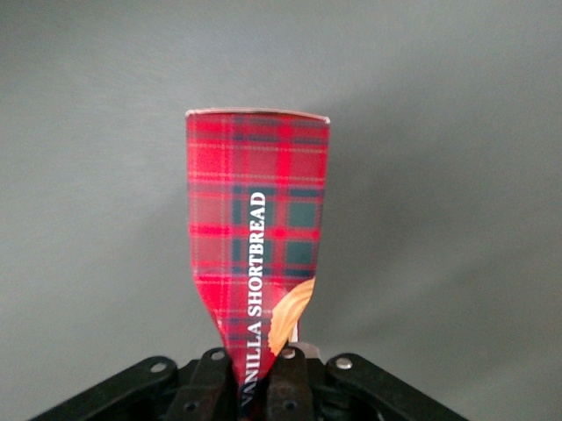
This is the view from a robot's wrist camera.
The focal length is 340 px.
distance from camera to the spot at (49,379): 32.6 cm.
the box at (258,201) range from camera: 10.0 cm.
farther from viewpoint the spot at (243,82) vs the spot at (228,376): The spot at (243,82).
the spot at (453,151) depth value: 28.7 cm.
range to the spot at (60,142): 27.1 cm.
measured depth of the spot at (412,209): 29.9 cm.
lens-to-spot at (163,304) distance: 31.1 cm.
